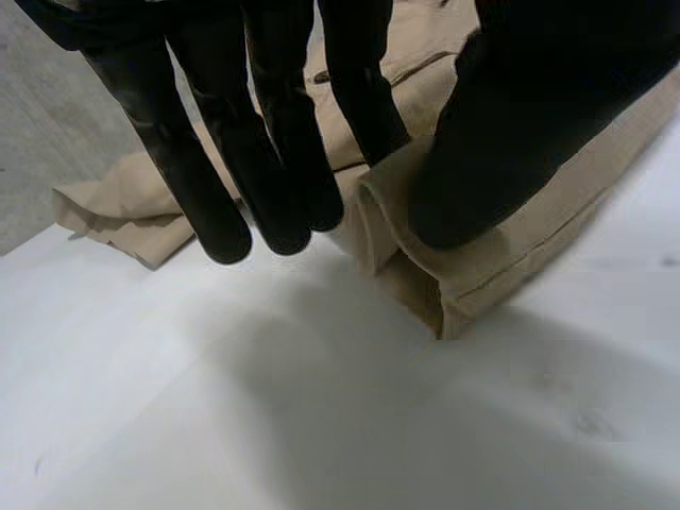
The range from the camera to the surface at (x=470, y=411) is 0.140 m.
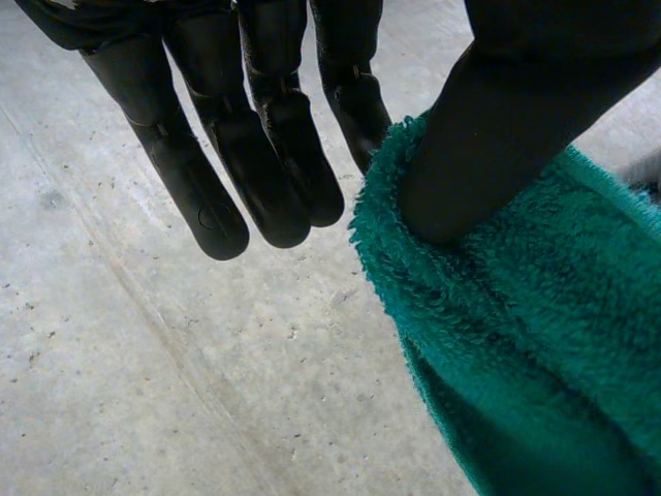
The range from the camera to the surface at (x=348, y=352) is 0.751 m.
